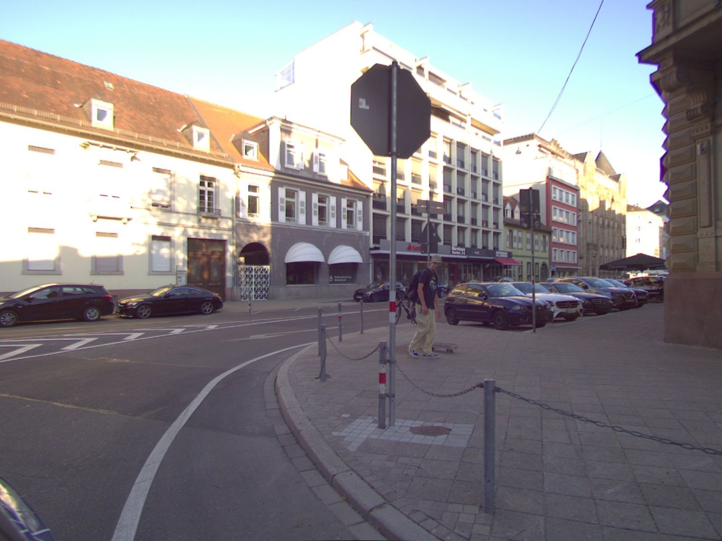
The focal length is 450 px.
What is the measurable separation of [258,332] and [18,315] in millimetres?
9369

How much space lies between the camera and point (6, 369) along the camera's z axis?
26.1 ft

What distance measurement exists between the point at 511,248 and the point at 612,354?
50.6 m

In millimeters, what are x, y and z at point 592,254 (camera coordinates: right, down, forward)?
(39048, -2732, 75769)

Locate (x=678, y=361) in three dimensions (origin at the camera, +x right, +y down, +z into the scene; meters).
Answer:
(4.69, 1.31, 6.67)

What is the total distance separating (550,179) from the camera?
212 ft

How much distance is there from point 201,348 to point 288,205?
23.6 metres

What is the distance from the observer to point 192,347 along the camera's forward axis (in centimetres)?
1070

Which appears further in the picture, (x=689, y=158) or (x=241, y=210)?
(x=241, y=210)

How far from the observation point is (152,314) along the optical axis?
64.2 ft

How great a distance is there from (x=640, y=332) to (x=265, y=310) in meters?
17.9

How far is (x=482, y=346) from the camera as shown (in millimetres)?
8879

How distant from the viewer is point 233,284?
90.1 feet

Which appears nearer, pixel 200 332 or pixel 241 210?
pixel 200 332

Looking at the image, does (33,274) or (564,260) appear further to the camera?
(564,260)

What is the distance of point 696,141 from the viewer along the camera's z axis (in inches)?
320

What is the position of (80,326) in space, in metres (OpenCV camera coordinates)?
(-10.55, 2.05, 16.94)

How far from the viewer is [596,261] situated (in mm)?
77815

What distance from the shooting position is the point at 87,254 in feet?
71.3

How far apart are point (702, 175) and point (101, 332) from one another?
16.0 m

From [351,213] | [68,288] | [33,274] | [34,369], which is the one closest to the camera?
[34,369]

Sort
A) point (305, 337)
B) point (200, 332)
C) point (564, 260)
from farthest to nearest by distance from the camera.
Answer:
point (564, 260)
point (200, 332)
point (305, 337)

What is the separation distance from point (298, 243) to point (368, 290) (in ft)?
19.1
